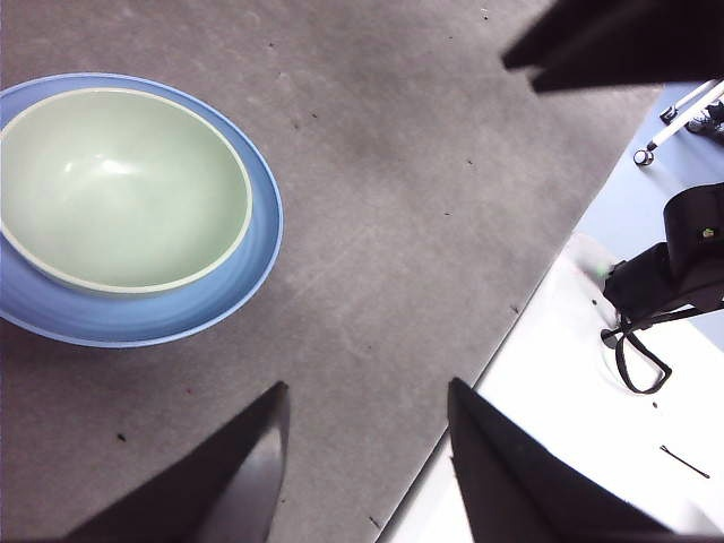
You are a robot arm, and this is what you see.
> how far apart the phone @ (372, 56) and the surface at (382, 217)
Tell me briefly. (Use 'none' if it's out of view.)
none
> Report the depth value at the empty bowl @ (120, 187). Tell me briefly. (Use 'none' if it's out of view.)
About 33.4 cm.
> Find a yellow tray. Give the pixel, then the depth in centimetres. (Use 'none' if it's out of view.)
none
